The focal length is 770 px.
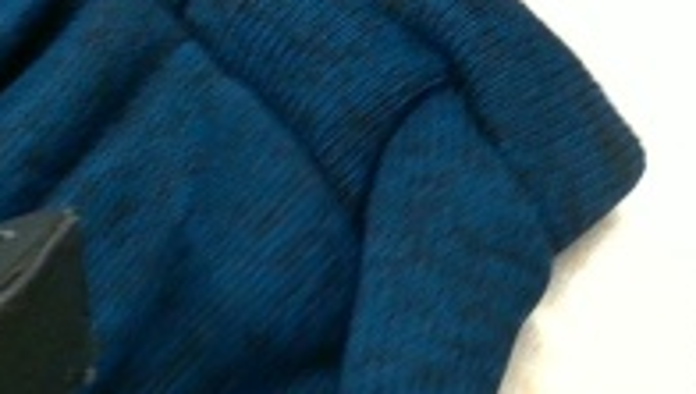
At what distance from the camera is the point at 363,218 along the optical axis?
0.109 metres

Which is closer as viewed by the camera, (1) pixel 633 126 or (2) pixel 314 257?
(2) pixel 314 257

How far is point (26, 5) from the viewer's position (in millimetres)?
126

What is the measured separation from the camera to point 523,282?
0.106 metres

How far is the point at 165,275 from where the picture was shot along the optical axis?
10.9cm

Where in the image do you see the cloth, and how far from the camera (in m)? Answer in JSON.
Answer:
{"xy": [289, 129], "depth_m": 0.113}

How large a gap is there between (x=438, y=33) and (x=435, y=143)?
18 mm

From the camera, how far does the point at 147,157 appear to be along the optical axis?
0.115 m

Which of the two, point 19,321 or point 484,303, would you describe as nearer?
point 19,321

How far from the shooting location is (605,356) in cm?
12.0

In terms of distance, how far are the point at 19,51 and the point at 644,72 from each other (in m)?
0.106

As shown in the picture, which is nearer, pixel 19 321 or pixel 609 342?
pixel 19 321

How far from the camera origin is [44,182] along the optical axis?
113 millimetres

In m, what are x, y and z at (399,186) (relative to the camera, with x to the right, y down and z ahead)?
(0.007, -0.001, 0.107)

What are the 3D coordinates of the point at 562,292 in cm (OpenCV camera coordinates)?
(3.4, 1.5, 12.4)

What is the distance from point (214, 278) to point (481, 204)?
0.038 meters

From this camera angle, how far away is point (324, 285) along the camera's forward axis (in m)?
0.104
